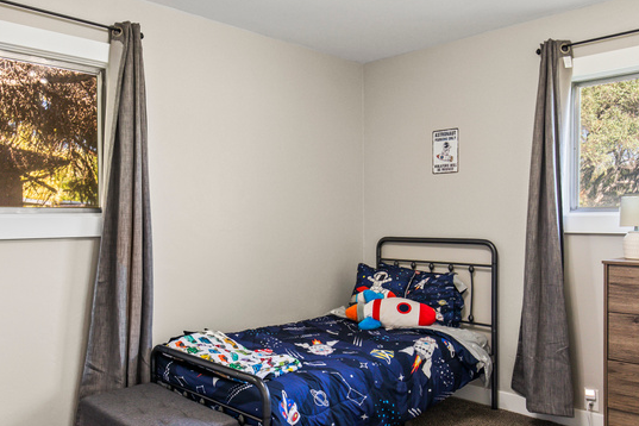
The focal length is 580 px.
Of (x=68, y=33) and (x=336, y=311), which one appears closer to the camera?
(x=68, y=33)

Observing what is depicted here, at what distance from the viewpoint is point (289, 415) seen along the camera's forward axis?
236cm

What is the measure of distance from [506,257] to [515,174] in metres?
0.53

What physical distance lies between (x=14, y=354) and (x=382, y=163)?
286 centimetres

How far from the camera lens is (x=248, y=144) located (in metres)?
3.79

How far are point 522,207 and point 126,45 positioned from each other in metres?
2.50

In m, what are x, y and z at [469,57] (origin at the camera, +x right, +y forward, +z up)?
(0.98, 4.00, 1.00)

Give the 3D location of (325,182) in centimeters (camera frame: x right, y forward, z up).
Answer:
(4, 433, 21)

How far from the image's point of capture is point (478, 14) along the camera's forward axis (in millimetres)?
3600

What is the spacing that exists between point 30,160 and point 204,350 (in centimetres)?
129

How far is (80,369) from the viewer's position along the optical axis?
290 centimetres

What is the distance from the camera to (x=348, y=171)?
14.8ft

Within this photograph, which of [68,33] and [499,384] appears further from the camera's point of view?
[499,384]

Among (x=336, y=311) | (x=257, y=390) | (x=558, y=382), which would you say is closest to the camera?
(x=257, y=390)

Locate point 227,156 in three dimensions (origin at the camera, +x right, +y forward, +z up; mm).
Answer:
(-580, 3656, 343)

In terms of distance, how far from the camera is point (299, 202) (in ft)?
13.5

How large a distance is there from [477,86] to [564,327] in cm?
164

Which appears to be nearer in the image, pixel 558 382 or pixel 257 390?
pixel 257 390

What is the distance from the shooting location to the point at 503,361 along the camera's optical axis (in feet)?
12.4

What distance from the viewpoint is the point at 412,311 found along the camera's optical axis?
3.64 m

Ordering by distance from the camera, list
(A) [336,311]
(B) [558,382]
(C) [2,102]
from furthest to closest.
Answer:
(A) [336,311], (B) [558,382], (C) [2,102]

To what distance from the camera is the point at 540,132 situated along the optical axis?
3.51 meters

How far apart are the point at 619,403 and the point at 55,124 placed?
316 centimetres
